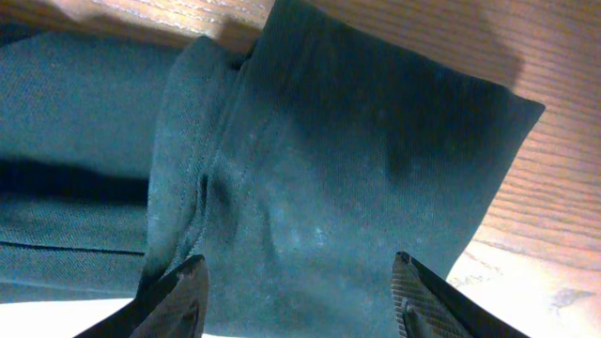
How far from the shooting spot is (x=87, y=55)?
5.02 inches

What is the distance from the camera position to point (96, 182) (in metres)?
0.14

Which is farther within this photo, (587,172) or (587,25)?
(587,172)

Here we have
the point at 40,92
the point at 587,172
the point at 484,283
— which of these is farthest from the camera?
the point at 484,283

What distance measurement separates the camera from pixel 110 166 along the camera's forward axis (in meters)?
0.14

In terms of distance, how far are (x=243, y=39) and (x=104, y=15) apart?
0.195 feet

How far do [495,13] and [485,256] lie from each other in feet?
0.46

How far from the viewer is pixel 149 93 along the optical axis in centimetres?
13.5

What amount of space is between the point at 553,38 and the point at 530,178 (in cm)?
7.5

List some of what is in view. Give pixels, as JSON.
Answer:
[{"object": "cloth", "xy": [296, 291]}]

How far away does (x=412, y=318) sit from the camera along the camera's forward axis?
0.08 meters

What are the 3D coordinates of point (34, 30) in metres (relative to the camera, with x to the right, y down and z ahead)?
(-0.111, -0.058, 0.127)

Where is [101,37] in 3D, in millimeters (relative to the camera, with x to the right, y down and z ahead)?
(-85, -57, 131)

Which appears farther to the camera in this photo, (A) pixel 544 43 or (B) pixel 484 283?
(B) pixel 484 283

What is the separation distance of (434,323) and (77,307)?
0.20 m

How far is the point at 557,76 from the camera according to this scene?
153 millimetres

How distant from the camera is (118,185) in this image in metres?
0.15

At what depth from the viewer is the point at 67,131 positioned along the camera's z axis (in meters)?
0.14
